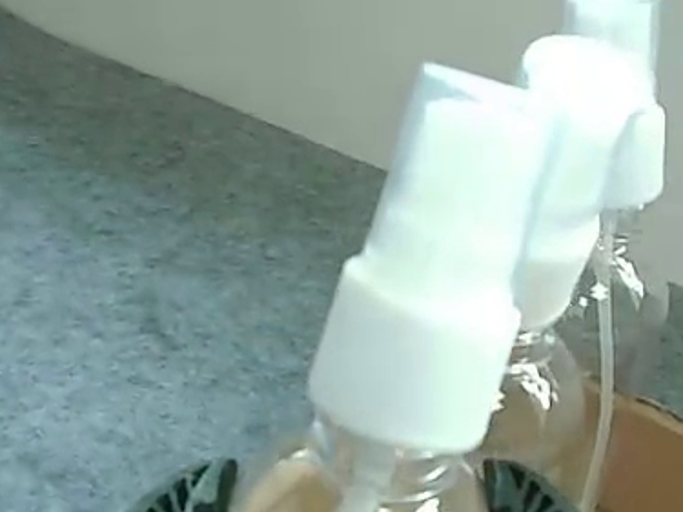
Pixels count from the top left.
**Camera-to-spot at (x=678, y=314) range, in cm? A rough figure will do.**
35

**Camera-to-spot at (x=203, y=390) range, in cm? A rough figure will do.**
27

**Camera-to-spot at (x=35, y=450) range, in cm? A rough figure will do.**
24

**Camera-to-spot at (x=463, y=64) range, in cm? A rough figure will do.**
41

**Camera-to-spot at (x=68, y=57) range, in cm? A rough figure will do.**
54

